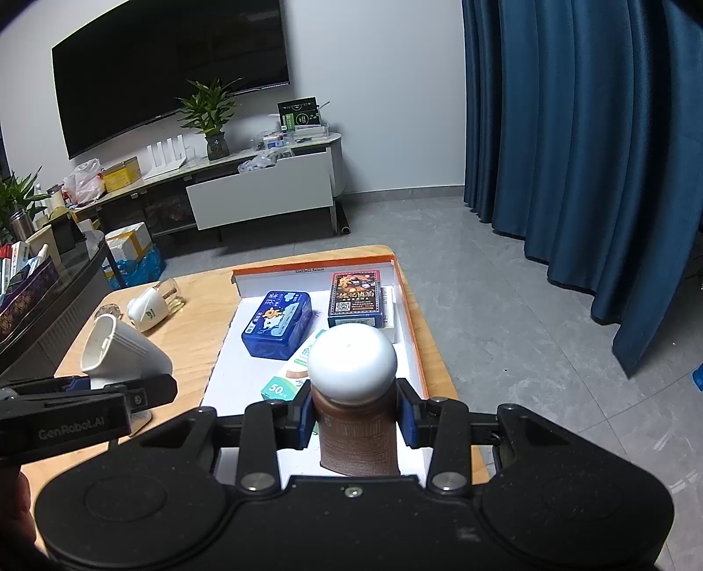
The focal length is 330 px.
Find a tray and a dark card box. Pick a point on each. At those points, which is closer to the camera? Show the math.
Tray: at (408, 334), depth: about 32.1 cm
Dark card box: at (356, 299), depth: about 35.6 cm
Depths: 32.1 < 35.6
Closer to the camera: tray
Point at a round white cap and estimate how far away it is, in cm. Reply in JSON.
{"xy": [352, 365], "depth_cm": 9.9}
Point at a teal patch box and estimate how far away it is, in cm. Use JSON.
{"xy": [286, 382], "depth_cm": 28.6}
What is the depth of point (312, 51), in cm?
122.7
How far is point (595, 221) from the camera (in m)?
0.830
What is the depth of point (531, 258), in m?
1.198
